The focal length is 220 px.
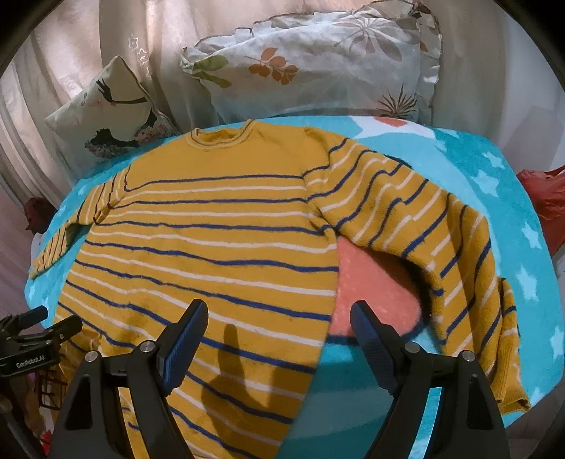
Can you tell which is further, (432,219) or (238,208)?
(238,208)

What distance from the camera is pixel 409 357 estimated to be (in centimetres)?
6.2

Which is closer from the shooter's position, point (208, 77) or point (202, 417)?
point (202, 417)

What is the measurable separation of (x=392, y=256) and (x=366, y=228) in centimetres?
3.7

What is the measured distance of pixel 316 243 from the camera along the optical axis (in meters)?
0.20

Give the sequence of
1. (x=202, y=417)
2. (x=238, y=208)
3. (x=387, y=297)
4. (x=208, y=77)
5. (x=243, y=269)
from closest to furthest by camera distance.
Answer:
(x=202, y=417) < (x=387, y=297) < (x=243, y=269) < (x=238, y=208) < (x=208, y=77)

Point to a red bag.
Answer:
(544,205)

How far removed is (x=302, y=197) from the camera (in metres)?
0.24

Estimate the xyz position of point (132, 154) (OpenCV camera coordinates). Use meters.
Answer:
(-0.386, -0.231, 0.441)

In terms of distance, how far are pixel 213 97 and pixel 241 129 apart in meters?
0.13

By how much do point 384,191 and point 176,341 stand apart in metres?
0.20

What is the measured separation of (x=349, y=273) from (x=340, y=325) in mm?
48

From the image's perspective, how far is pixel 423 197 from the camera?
0.664ft

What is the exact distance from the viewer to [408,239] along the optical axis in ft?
0.48

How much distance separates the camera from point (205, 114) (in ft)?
1.47

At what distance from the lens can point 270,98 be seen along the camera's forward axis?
0.35m

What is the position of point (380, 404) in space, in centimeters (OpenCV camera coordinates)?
(7.7, 12.4, 11.7)

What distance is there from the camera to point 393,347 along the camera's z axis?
7.0cm
